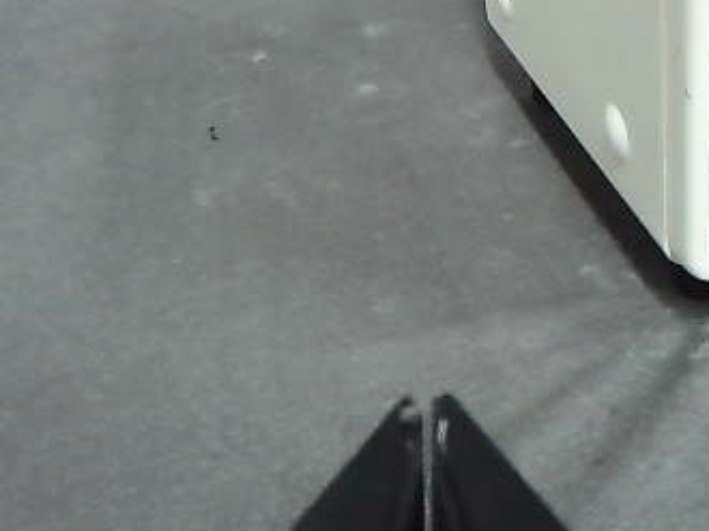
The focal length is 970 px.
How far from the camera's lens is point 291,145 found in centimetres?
44.7

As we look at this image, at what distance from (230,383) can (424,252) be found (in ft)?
0.283

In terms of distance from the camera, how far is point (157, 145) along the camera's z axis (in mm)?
468

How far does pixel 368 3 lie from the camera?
569 mm

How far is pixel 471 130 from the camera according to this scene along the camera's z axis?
16.85 inches

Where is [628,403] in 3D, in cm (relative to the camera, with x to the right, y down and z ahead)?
(7.9, 4.0, 28.2)

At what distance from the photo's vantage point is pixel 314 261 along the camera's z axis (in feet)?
1.210

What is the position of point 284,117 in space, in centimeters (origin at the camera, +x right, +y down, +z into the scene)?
(-3.4, -7.2, 47.0)

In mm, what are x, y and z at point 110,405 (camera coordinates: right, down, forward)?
(-78, 44, 326)

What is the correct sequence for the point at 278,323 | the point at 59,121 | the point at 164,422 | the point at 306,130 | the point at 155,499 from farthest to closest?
the point at 59,121 > the point at 306,130 > the point at 278,323 > the point at 164,422 > the point at 155,499

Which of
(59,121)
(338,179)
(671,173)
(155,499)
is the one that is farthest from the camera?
(59,121)

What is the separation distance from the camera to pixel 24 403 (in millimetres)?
335

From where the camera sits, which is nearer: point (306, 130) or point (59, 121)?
point (306, 130)

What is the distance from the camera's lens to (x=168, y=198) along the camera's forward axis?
426 mm

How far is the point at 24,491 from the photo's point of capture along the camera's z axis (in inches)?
11.91

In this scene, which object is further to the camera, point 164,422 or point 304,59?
point 304,59

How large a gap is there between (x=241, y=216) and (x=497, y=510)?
0.323 m

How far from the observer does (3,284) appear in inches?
15.55

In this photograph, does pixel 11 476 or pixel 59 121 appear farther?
pixel 59 121

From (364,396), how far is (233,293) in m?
0.079

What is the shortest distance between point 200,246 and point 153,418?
0.306ft

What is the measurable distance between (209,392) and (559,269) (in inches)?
4.92

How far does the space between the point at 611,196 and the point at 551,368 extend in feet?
0.314
